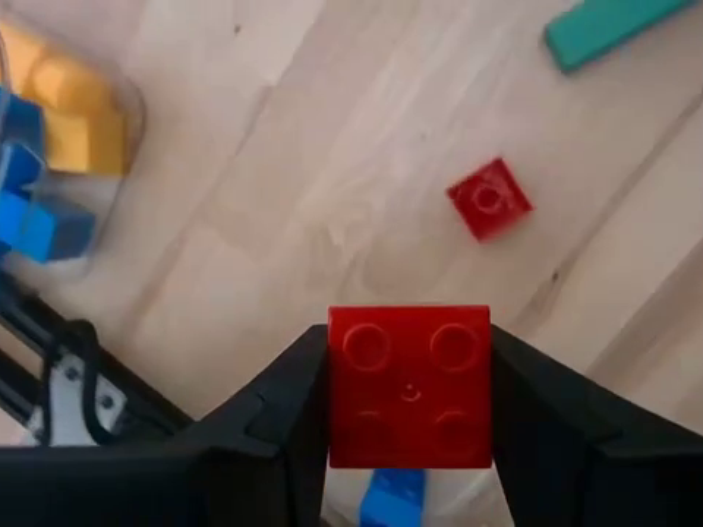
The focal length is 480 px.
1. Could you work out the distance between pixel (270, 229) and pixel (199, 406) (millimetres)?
A straight line from pixel (270, 229) to pixel (199, 406) would be 131 millimetres long.
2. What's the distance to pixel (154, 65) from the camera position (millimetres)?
The distance between the lens and pixel (154, 65) is 290 millimetres.
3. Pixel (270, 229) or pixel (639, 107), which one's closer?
Comparing pixel (639, 107) with pixel (270, 229), the nearer to the camera is pixel (639, 107).
